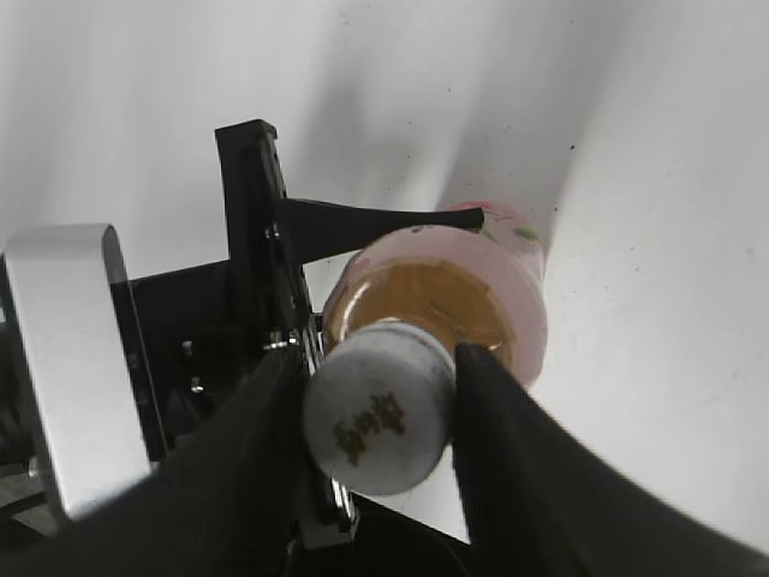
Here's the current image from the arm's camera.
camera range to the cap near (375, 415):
10 cm
